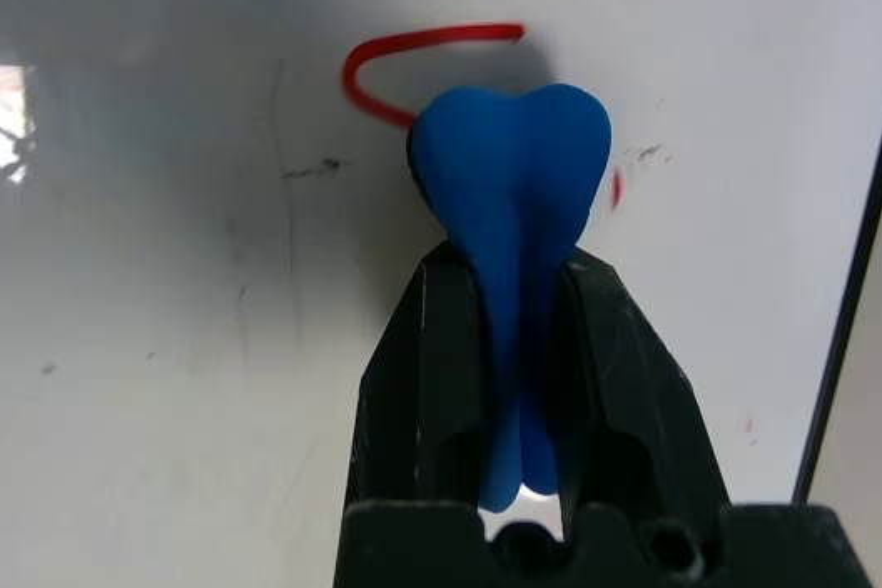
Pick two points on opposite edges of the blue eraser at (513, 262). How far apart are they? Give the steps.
Physical size ≈ 6.7 cm
Edges: (507, 94), (521, 481)
Size in pixels = √((521 − 507)² + (481 − 94)²) = 387 px
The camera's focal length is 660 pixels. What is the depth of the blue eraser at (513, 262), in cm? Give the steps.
Distance from the camera = focal length × physical size ÷ size in pixels = 660 × 6.7 ÷ 387 = 11.4 cm
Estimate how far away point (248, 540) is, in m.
0.146
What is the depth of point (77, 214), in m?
0.122
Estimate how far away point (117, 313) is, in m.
0.128
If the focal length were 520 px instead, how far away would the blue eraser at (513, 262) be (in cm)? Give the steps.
Distance from the camera = focal length × physical size ÷ size in pixels = 520 × 6.7 ÷ 387 = 9.0 cm
